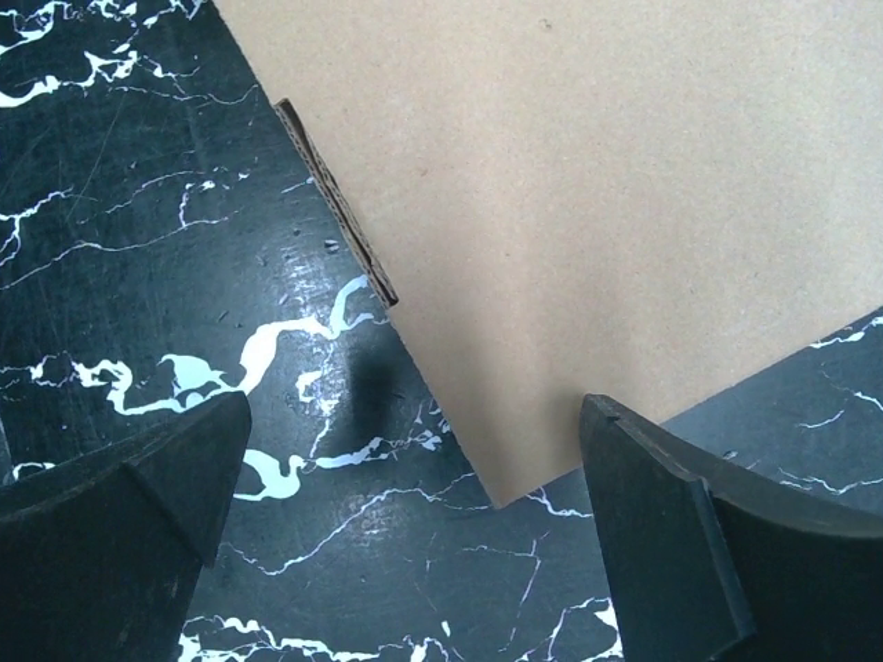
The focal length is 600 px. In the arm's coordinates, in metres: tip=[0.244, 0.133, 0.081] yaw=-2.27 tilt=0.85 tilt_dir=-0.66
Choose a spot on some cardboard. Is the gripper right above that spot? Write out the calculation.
Cardboard: at (653, 182)
Spot straight below the gripper: (425, 381)
Offset right in the image ~ 0.062 m
Offset up in the image ~ 0.056 m
Image right, in the arm's axes = (cos(yaw), sin(yaw)) = (cos(-2.27), sin(-2.27)) = (-0.644, -0.765)
Image up, in the arm's axes = (-sin(yaw), cos(yaw)) = (0.765, -0.644)
Move = offset right * image right + offset up * image up = 0.062 * (-0.644, -0.765) + 0.056 * (0.765, -0.644) = (0.003, -0.083) m
Goal = tip + move = (0.244, 0.133) + (0.003, -0.083) = (0.247, 0.050) m
Distance to move = sqrt(0.003**2 + (-0.083)**2) = 0.083 m
Lined up (within 0.02 m)? 0.083 >= 0.02, so no
